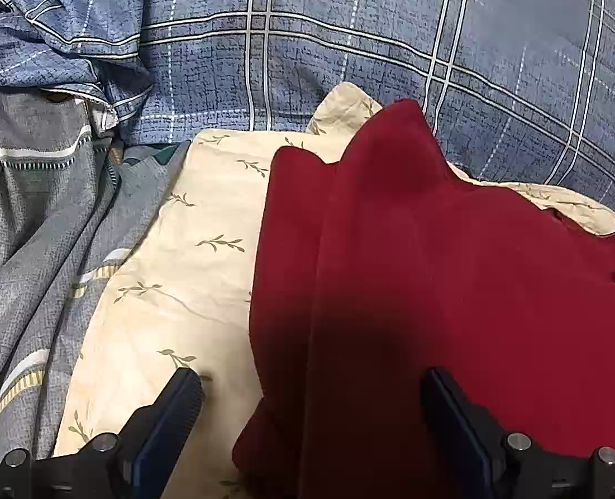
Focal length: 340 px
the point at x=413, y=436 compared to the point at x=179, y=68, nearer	the point at x=413, y=436
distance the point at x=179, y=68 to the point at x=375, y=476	30.5 centimeters
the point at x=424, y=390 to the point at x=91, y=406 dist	13.2 centimeters
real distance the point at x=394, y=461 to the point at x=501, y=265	11.6 centimeters
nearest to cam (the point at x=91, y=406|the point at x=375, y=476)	the point at x=375, y=476
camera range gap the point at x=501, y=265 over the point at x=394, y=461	6.7 centimeters
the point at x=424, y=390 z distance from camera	10.5 centimeters
